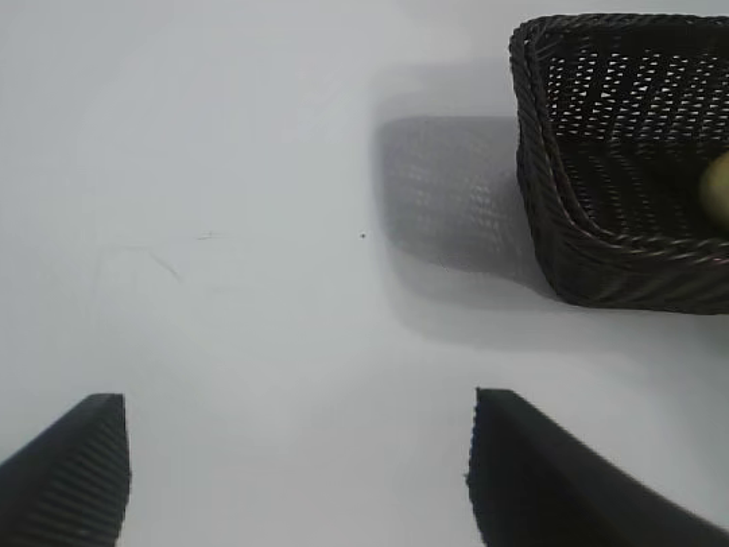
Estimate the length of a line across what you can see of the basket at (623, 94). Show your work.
Physical size ≈ 19.4 cm
Opposite edges: (619, 15), (619, 306)
Size in pixels = 306 - 15 = 291 px
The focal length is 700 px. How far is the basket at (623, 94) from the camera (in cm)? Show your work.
Depth = focal length × physical size / size in pixels = 700 × 19.4 / 291 = 46.7 cm
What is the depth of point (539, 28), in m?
0.454
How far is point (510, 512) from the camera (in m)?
0.107
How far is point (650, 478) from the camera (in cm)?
36.2
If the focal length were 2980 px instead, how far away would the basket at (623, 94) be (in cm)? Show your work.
Depth = focal length × physical size / size in pixels = 2980 × 19.4 / 291 = 198.7 cm
